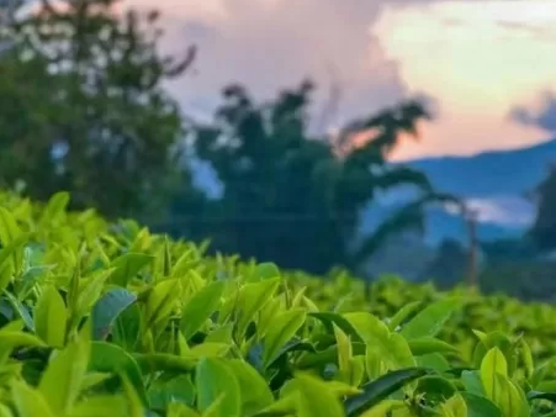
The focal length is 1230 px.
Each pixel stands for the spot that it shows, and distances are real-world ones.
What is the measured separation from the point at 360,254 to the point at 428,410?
29047mm

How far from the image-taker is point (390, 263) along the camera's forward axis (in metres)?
32.3

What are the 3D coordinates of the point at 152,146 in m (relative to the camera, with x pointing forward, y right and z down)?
(27.73, -2.83, -1.41)

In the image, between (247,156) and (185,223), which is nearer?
(185,223)

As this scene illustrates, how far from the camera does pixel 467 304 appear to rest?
5.41 metres

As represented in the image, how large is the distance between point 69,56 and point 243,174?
7575 millimetres

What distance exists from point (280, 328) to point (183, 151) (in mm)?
27737

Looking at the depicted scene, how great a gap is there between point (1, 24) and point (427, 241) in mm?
11508

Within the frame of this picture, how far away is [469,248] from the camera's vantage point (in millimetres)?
23296

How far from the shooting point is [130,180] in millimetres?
27665

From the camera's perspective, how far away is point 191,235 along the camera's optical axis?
24789mm

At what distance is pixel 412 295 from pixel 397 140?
2776 cm

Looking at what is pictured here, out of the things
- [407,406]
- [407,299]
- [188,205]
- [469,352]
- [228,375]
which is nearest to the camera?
[228,375]

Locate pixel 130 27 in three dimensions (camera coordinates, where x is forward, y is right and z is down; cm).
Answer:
(2812, -338, -415)

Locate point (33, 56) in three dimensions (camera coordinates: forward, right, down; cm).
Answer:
(2787, -557, -350)

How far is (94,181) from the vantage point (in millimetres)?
27372

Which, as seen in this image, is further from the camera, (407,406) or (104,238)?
(104,238)

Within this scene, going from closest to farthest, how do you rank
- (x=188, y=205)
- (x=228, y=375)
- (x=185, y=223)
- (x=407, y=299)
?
(x=228, y=375) → (x=407, y=299) → (x=185, y=223) → (x=188, y=205)

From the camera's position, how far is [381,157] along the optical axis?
3348cm

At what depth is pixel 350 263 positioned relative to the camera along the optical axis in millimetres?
29551

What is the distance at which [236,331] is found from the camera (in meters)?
1.70

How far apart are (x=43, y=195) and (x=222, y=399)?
2620cm

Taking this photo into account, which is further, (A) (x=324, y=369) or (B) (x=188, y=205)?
(B) (x=188, y=205)
